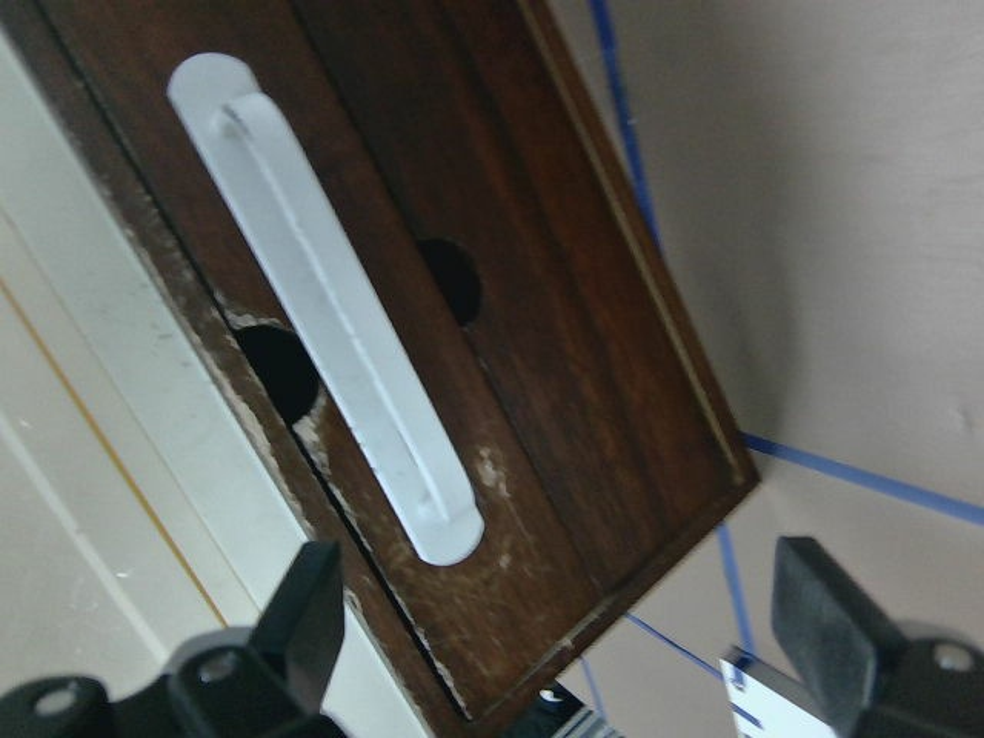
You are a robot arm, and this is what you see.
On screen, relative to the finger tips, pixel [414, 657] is lower.
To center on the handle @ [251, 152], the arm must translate left.
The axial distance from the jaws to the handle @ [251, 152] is 9.1 cm.
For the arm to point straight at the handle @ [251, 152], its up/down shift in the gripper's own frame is 9.0 cm up.
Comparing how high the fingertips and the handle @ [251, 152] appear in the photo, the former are lower.
